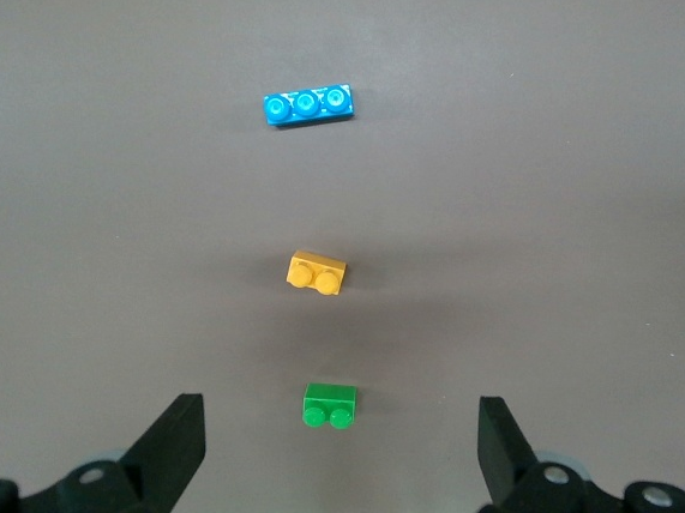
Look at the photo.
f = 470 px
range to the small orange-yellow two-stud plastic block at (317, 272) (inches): 20.9
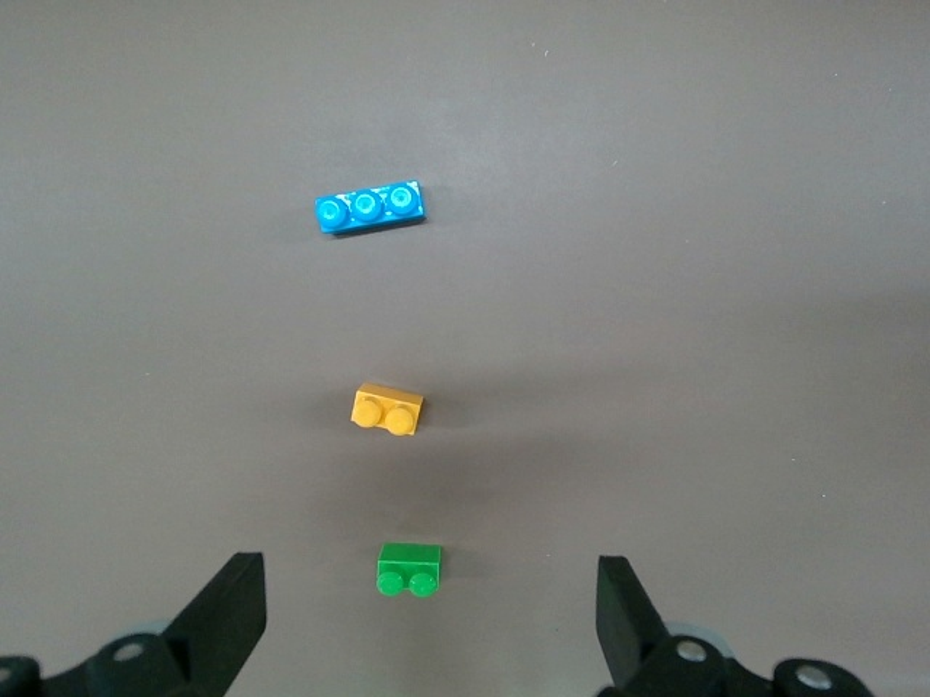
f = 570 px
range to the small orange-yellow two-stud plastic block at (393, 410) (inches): 20.9
